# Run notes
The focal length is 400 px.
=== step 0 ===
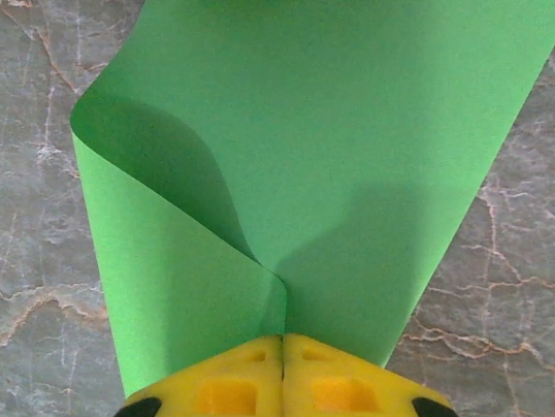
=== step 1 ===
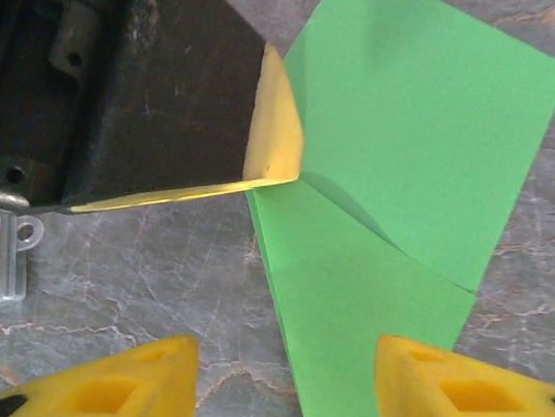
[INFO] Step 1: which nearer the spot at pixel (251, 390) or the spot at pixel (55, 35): spot at pixel (55, 35)
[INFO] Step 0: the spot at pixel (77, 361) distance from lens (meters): 0.112
